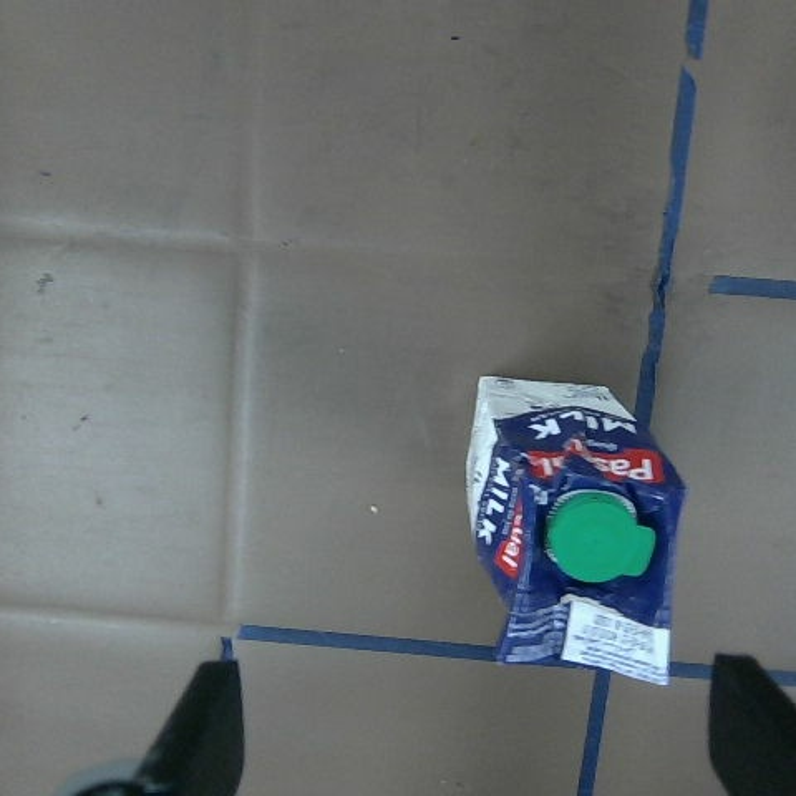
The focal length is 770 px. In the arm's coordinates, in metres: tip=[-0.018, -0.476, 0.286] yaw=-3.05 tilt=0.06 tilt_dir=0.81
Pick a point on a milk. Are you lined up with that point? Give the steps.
Milk: at (577, 524)
Where the gripper would land: (458, 429)
Gap right in the picture ~ 0.041 m
Gap up in the picture ~ -0.002 m
Picture right, in the arm's axes = (cos(yaw), sin(yaw)) = (cos(-3.05), sin(-3.05)) = (-0.996, -0.091)
Picture up, in the arm's axes = (-sin(yaw), cos(yaw)) = (0.091, -0.996)
Move = gap right * picture right + gap up * picture up = 0.041 * (-0.996, -0.091) + (-0.002) * (0.091, -0.996) = (-0.041, -0.002) m
New position = tip + move = (-0.018, -0.476) + (-0.041, -0.002) = (-0.059, -0.478) m
Distance to move = sqrt((-0.041)**2 + (-0.002)**2) = 0.041 m
Lined up (within 0.02 m)? 0.041 >= 0.02, so no
